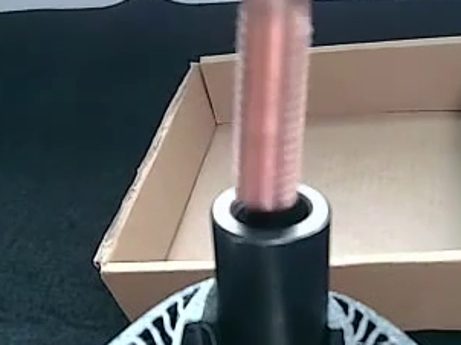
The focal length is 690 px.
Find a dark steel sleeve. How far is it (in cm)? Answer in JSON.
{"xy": [270, 254], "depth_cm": 10.3}
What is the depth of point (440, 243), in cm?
30.6
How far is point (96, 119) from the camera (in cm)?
44.3
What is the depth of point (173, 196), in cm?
33.1
